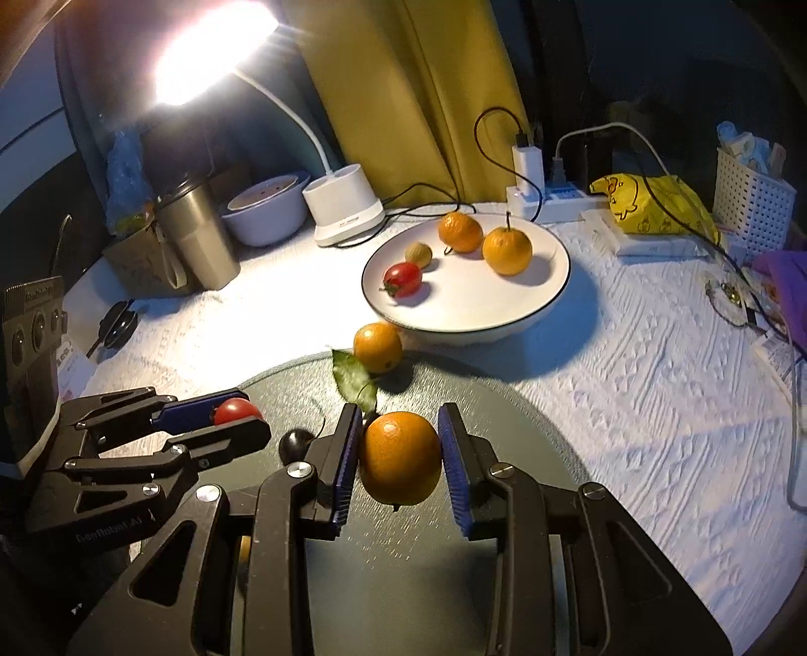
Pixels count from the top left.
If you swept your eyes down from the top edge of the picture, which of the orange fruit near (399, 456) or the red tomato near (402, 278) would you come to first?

The red tomato

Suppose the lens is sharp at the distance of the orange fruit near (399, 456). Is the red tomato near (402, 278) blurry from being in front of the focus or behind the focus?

Behind the focus

